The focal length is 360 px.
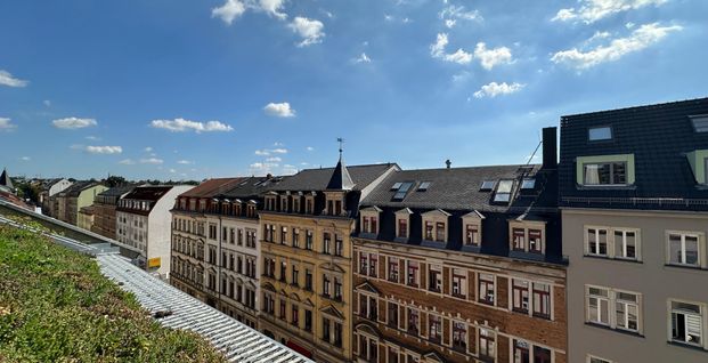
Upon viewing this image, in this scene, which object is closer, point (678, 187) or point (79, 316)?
point (79, 316)

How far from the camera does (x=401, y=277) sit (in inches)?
866

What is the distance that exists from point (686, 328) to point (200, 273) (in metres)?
40.4

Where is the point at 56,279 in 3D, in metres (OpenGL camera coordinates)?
(-6.96, -2.28, -8.31)

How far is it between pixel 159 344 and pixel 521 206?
56.3 ft

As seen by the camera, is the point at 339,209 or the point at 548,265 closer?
the point at 548,265

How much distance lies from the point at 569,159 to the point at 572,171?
783 mm

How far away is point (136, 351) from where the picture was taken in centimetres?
570

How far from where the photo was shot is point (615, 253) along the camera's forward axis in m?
15.2

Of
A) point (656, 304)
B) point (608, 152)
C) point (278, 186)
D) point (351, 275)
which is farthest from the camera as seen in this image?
point (278, 186)

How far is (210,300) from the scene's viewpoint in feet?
127

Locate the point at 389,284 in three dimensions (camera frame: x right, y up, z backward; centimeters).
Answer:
(224, -655, -2255)

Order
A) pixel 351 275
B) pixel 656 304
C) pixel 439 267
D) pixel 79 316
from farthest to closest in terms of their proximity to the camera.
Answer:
pixel 351 275, pixel 439 267, pixel 656 304, pixel 79 316

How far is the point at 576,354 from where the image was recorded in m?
15.8

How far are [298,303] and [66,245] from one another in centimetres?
1619

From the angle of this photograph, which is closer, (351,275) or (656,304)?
(656,304)

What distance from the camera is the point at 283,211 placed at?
29.8 metres

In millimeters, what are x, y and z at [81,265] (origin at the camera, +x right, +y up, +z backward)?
(-8227, -2530, -10727)

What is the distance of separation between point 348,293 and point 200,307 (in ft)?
45.8

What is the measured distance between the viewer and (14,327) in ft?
16.9

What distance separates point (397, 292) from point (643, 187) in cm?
1363

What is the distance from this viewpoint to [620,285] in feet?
48.6

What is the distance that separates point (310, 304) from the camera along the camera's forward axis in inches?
1064
